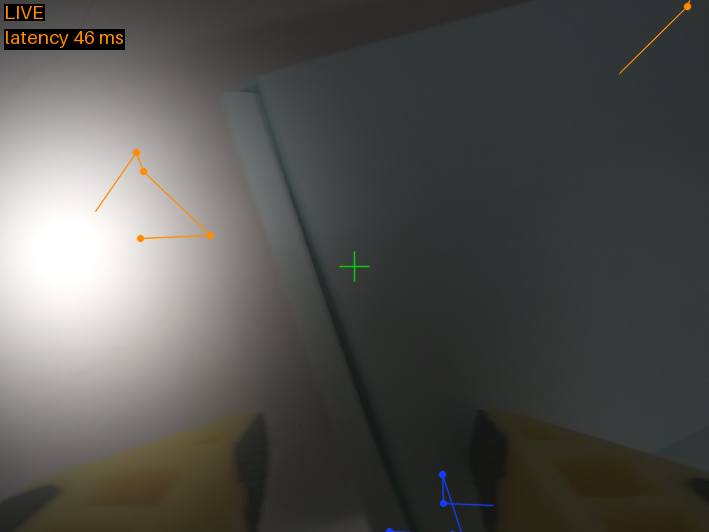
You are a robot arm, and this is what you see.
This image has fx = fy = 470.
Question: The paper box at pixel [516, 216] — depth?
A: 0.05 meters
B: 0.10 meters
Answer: B

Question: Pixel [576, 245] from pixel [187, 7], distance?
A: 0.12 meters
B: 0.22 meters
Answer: A

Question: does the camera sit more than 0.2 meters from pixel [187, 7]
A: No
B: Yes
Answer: A

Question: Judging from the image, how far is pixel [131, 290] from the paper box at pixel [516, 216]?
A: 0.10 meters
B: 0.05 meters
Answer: A

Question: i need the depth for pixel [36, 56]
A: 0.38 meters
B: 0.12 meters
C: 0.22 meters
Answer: B

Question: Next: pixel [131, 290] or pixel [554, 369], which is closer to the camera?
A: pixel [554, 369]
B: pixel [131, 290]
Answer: A

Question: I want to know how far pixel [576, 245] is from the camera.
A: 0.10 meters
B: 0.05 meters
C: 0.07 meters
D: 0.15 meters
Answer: A

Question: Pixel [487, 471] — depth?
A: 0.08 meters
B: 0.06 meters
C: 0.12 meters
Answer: A

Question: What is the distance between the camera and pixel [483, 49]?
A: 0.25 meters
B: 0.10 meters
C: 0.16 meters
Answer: B

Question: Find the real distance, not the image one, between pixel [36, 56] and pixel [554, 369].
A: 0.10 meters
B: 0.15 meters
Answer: B

